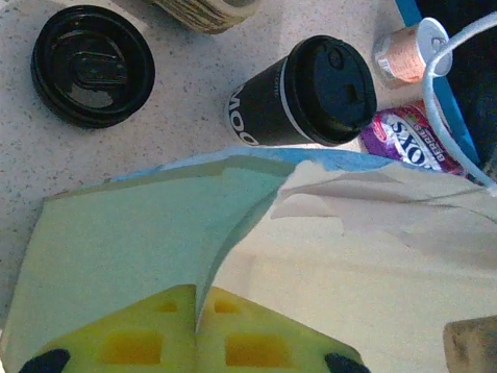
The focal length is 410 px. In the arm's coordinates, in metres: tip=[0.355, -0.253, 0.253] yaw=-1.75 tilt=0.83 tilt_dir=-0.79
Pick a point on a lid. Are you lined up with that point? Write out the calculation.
Lid: at (93, 67)
Where the gripper would land if it went straight down: (24, 255)
Gap right in the picture ≈ 0.035 m
Gap up in the picture ≈ 0.143 m
Picture right, in the arm's axes = (cos(yaw), sin(yaw)) = (cos(-1.75), sin(-1.75)) = (-0.178, -0.984)
Picture up, in the arm's axes = (-sin(yaw), cos(yaw)) = (0.984, -0.178)
Move = gap right * picture right + gap up * picture up = 0.035 * (-0.178, -0.984) + 0.143 * (0.984, -0.178) = (0.134, -0.060) m
New position = tip + move = (0.355, -0.253) + (0.134, -0.060) = (0.489, -0.313) m
Distance to move = sqrt(0.134^2 + (-0.060)^2) = 0.147 m
Lined up (within 0.02 m)? 0.147 >= 0.02, so no
